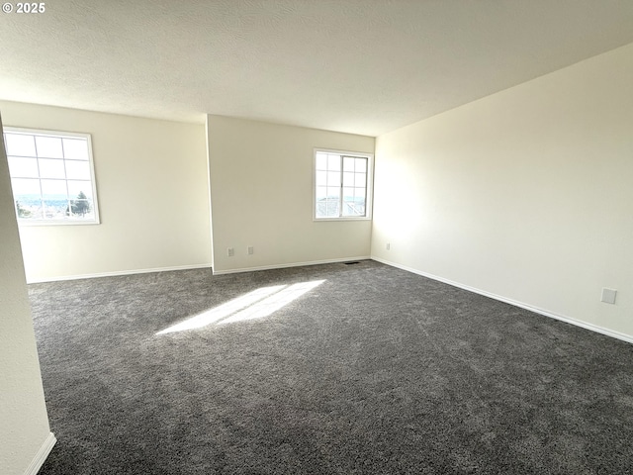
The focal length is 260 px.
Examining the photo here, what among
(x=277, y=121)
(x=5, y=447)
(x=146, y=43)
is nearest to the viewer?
(x=5, y=447)

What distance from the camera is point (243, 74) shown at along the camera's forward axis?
8.91 ft

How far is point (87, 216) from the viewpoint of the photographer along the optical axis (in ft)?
13.5

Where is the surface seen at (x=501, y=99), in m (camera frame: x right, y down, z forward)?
(2.20, -1.63, 3.13)

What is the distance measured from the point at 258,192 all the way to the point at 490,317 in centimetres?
368

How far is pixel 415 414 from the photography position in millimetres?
1550

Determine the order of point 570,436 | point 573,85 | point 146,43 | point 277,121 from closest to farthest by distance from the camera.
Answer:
point 570,436 → point 146,43 → point 573,85 → point 277,121

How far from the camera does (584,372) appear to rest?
76.1 inches

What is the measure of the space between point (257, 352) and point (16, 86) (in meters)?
4.07

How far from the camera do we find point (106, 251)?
13.9ft

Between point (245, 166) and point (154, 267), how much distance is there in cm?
233

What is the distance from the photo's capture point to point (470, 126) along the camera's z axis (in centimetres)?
352

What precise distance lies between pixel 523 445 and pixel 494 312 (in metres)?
1.85

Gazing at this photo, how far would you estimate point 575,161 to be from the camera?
8.54 feet

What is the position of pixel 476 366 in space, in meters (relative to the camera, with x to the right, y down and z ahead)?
(1.20, 0.97, 1.99)

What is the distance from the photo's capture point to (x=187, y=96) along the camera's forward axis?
3.29m

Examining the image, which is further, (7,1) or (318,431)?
(7,1)

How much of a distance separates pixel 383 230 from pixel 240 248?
2729 millimetres

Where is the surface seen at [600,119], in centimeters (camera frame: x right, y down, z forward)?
(261, -108, 243)

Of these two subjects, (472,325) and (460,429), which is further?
(472,325)

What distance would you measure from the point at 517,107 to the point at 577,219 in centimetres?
138

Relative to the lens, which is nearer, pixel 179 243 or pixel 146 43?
pixel 146 43

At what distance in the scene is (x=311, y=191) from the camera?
4926 millimetres
